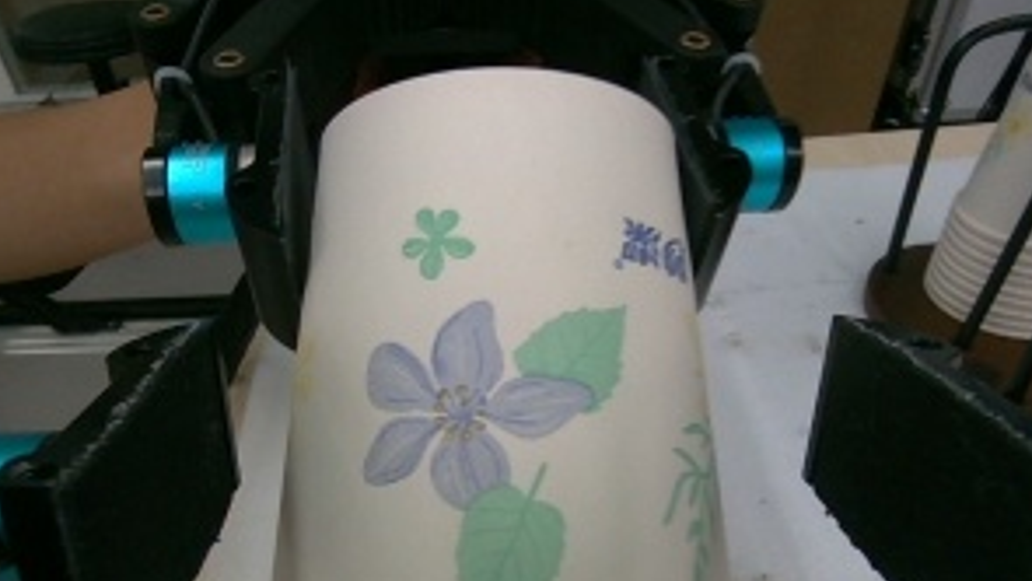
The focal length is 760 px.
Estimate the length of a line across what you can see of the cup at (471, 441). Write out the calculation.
Actual size ≈ 4.9 cm
Edges: (292, 441), (711, 441)
Apparent size = 711 − 292 = 419 px
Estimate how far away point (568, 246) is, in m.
0.084
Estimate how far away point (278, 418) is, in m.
0.358
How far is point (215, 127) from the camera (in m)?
0.117
